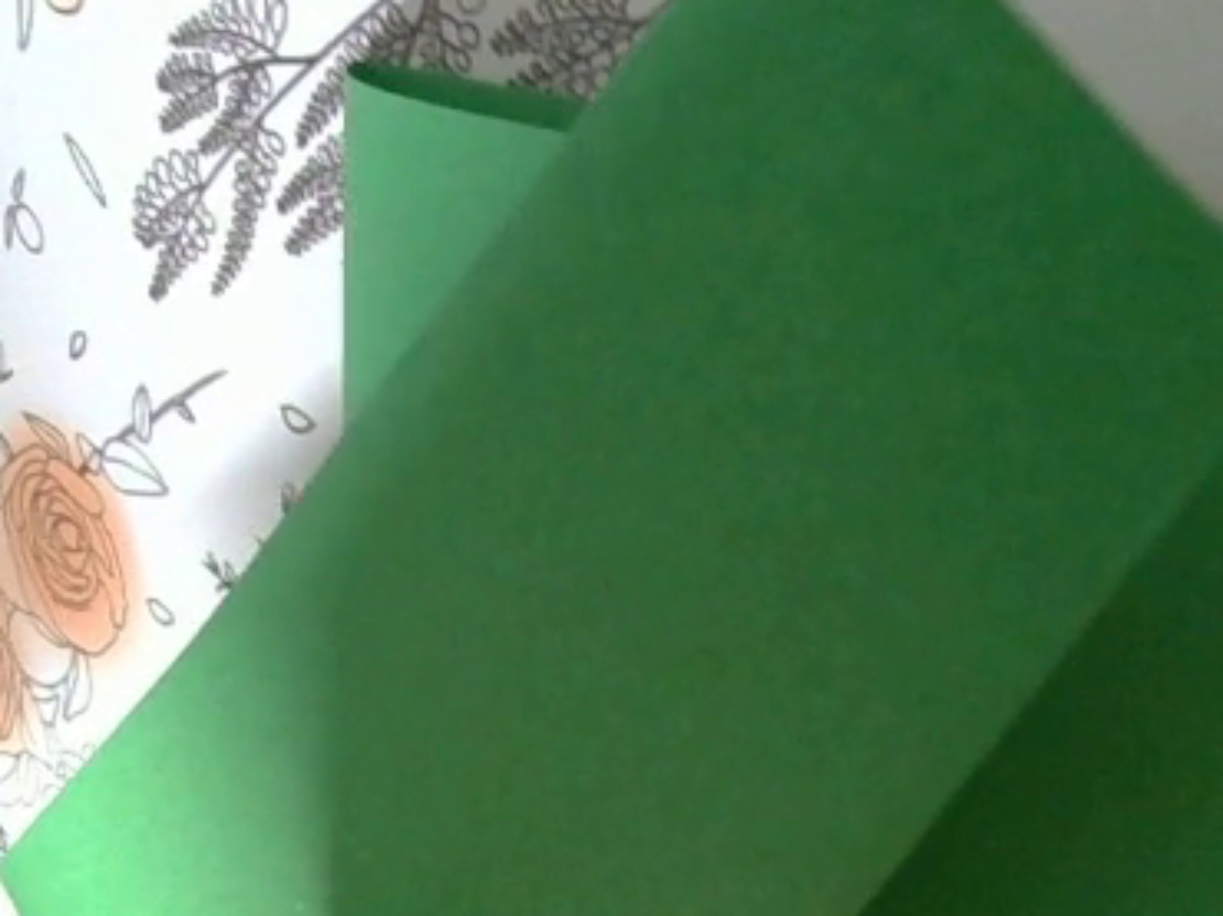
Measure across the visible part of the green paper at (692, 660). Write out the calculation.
Actual size ≈ 4.0 cm
Opposite edges: (366, 407), (916, 835)
Apparent size = √((916 − 366)² + (835 − 407)²) = 697 px
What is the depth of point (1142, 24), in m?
0.061
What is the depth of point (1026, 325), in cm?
6.0
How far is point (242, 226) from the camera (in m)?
0.112
